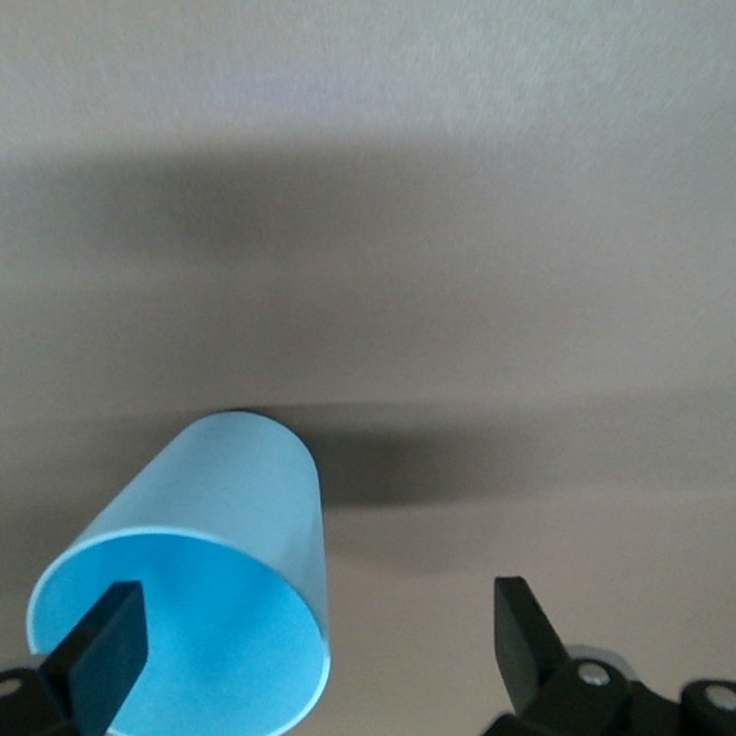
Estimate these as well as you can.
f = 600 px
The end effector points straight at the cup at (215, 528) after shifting 0.024 m left and 0.025 m up.
